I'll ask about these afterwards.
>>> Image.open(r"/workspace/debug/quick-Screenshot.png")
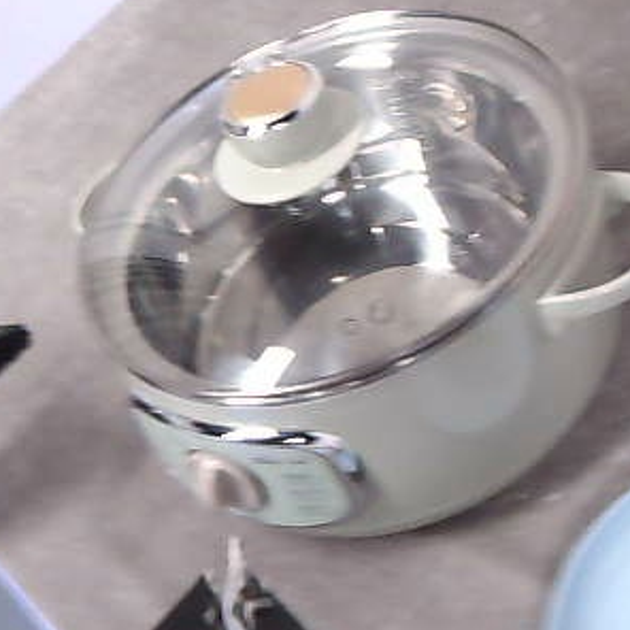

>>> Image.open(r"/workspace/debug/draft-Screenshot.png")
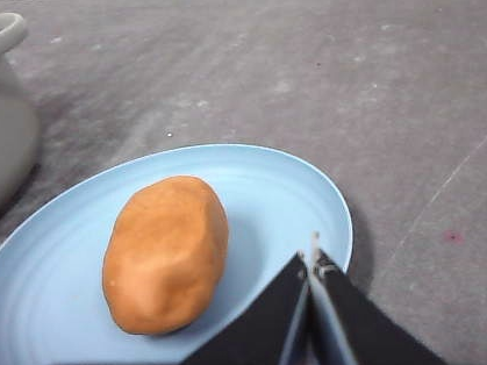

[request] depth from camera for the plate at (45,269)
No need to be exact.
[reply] The plate at (45,269) sits about 30 cm away.
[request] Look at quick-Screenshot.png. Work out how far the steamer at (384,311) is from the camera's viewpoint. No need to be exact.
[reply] About 54 cm from the camera.
